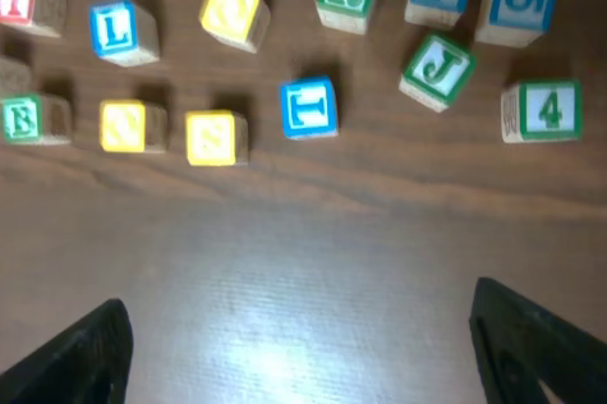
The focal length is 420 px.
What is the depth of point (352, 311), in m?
0.269
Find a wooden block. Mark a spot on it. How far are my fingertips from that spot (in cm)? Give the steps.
Where the fingertips would meet: pixel (286, 324), depth ≈ 9.5 cm
Wooden block: pixel (539, 102), depth ≈ 21.7 cm
Forward = object depth - fingertip depth = 21.7 - 9.5 = 12.2 cm
Right of the fingertips ≈ 13.3 cm
Down from the fingertips ≈ -7.1 cm
Straight-line distance = √(forward² + right² + down²) = √(12.2² + 13.3² + (-7.1)²) = 19.4 cm
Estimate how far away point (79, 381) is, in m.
0.076
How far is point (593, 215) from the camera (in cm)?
24.0
